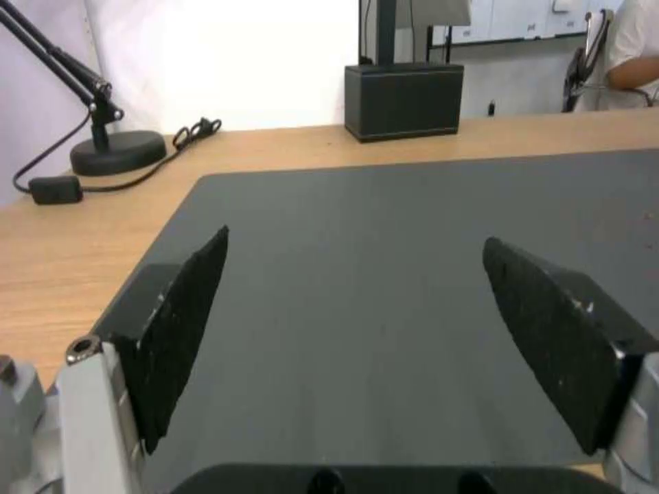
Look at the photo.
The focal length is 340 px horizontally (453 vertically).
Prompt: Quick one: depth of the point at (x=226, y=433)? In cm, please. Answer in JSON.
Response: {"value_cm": 18.7}

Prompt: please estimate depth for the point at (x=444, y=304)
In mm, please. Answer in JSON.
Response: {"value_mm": 265}

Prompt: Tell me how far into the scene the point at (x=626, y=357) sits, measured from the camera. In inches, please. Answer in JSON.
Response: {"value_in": 2.8}

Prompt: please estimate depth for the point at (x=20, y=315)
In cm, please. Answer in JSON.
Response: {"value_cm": 27.2}

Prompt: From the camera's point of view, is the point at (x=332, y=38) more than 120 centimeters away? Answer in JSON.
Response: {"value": false}

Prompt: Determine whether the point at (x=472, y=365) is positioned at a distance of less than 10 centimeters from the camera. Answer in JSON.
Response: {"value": false}

